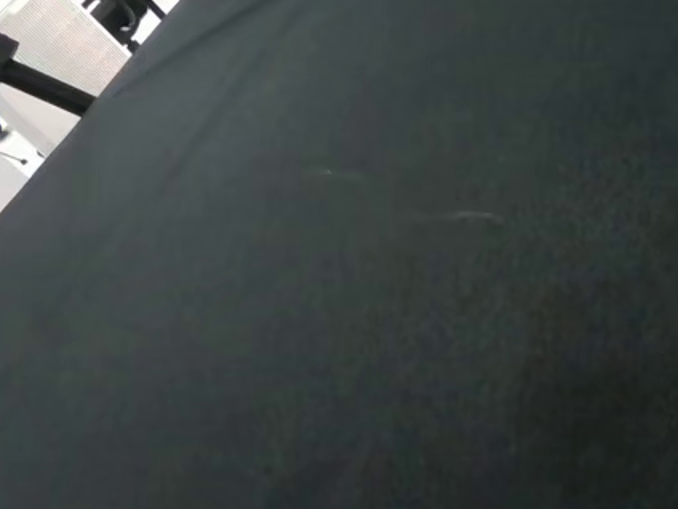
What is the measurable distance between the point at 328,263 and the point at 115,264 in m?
0.162

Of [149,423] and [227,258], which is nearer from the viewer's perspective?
[149,423]

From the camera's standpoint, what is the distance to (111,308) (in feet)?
1.263

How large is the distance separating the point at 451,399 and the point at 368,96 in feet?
0.574

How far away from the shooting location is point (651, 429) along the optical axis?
0.163 metres

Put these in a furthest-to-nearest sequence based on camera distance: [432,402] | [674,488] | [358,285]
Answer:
[358,285]
[432,402]
[674,488]

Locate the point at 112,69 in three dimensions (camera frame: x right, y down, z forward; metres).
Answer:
(-0.610, -0.500, 2.644)

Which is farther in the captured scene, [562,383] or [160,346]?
[160,346]

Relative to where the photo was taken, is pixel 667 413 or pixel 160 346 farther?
pixel 160 346

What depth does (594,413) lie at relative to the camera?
0.174 meters

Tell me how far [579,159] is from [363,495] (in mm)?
95

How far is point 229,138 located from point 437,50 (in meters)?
0.126

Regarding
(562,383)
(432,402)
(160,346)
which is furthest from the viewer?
(160,346)

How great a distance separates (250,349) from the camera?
0.281 metres

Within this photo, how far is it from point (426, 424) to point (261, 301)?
0.343 feet

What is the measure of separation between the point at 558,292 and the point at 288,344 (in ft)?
0.292

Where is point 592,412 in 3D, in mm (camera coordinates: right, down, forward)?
(45, 28, 175)

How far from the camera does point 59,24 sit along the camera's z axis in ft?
8.216

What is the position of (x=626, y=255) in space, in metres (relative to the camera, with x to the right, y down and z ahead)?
(0.058, 0.000, 0.198)

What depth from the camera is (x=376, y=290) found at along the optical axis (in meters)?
0.255

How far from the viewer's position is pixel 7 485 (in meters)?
0.332

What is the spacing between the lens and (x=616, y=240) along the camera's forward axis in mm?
203

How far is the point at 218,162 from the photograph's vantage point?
42.1cm
